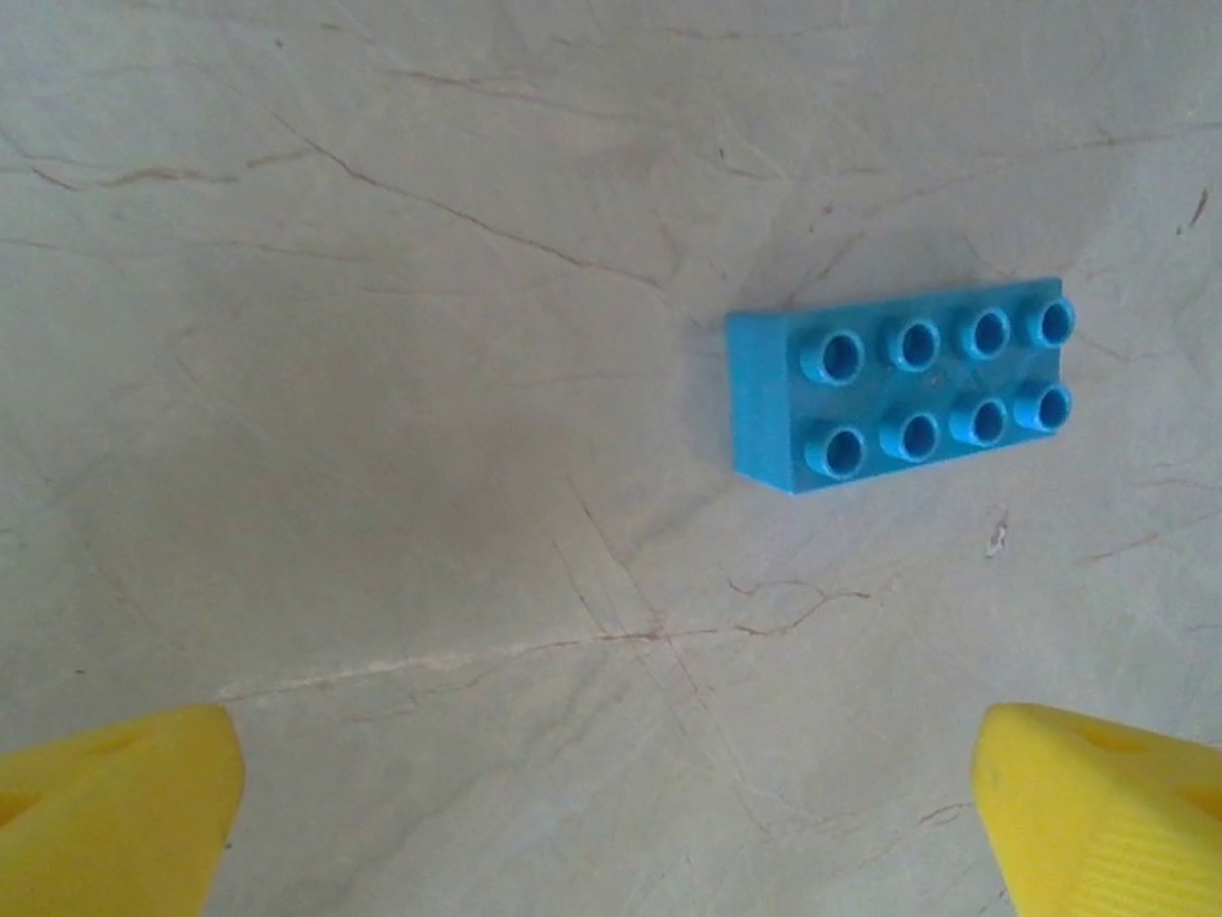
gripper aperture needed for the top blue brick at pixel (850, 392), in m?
0.029

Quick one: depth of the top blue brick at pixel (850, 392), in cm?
12.9

